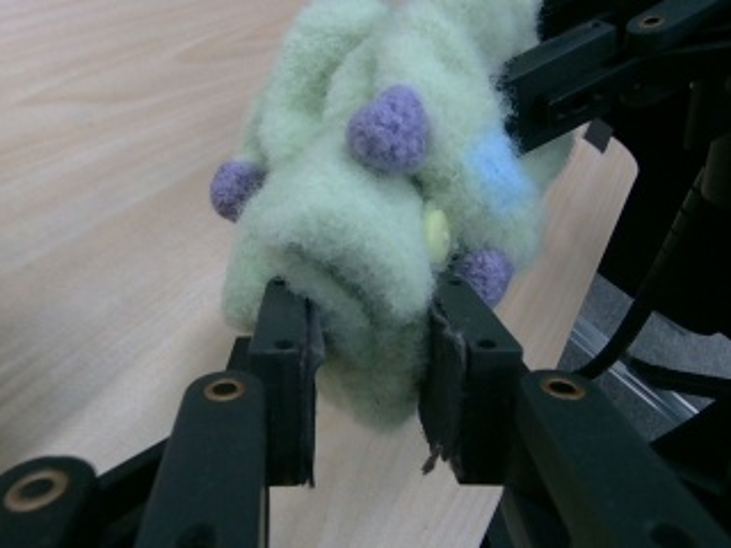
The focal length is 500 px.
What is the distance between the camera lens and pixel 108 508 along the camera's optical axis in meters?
0.06

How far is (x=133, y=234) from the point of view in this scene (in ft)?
0.63

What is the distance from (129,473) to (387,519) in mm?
132

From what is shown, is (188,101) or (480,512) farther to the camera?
(188,101)

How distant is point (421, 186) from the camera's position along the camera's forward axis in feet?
0.33

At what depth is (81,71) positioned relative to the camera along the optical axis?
22.7cm

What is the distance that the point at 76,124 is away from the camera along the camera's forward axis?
0.685 feet

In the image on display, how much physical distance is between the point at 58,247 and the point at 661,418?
130.4 centimetres

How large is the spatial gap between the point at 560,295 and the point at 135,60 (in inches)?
10.34

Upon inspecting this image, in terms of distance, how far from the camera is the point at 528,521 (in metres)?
0.07

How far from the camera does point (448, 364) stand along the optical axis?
0.08 m

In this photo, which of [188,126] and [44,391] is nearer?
[44,391]

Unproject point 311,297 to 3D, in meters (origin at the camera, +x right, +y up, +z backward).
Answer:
(-0.010, -0.004, -0.088)

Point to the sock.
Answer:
[380,215]

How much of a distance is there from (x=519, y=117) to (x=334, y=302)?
7.4cm

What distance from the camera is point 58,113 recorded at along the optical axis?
20.8 cm

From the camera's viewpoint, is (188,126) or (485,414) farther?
(188,126)

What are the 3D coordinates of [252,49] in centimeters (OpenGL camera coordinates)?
(-7.0, 13.9, -29.8)
